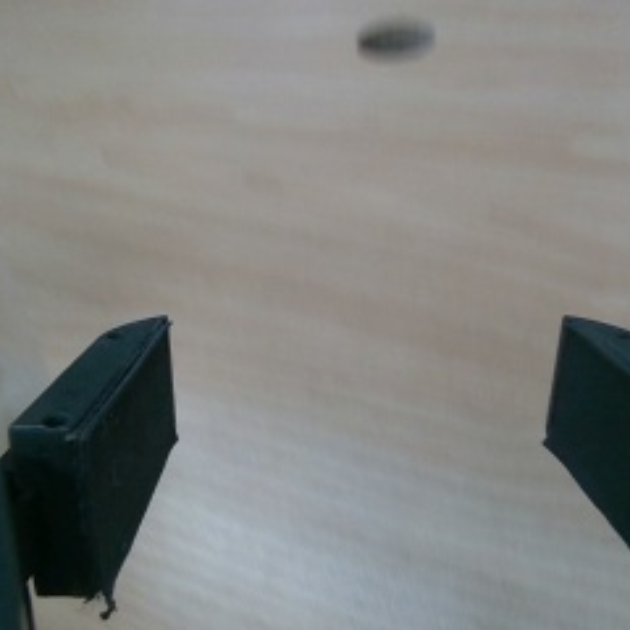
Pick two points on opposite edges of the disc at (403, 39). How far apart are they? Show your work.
Real size ≈ 4.7 cm
Endpoints: (358, 39), (434, 39)
Size in the image = 434 - 358 = 76 px
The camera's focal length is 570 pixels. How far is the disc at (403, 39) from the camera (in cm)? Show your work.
Depth = focal length × real size / size in the image = 570 × 4.7 / 76 = 35.2 cm
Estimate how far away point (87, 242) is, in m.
0.257
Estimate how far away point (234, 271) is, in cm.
23.2
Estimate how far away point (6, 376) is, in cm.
21.1
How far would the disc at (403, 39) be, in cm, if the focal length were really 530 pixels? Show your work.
Depth = focal length × real size / size in the image = 530 × 4.7 / 76 = 32.8 cm
